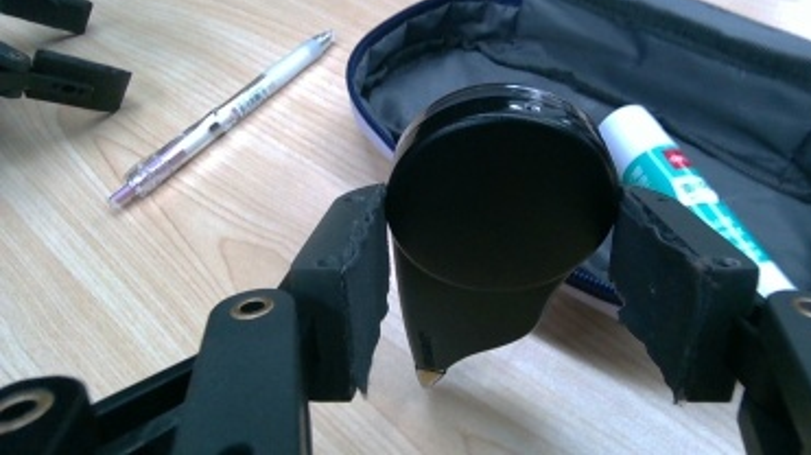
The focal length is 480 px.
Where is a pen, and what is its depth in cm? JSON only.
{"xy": [158, 165], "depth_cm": 21.8}
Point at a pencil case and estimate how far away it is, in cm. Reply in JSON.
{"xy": [785, 117], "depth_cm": 19.3}
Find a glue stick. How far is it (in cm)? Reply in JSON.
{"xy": [654, 167], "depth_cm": 18.1}
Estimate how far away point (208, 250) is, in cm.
19.9
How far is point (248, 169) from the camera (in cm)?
22.7
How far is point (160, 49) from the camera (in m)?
0.292
